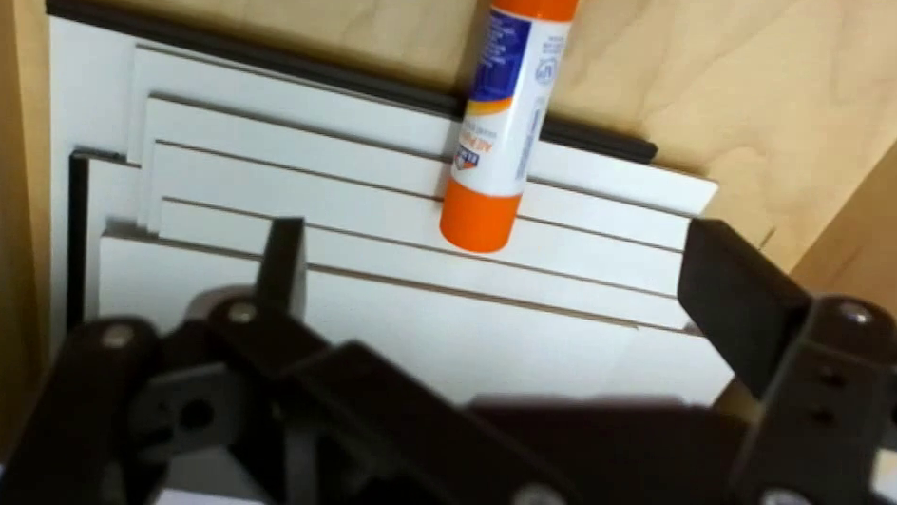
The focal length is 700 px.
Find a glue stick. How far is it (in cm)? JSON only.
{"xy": [513, 97], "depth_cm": 24.2}
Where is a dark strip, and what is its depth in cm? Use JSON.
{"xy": [260, 54], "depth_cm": 25.0}
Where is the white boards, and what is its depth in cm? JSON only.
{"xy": [432, 334], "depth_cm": 30.9}
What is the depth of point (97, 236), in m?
0.29
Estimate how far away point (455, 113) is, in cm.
26.2
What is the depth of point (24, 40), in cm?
25.3
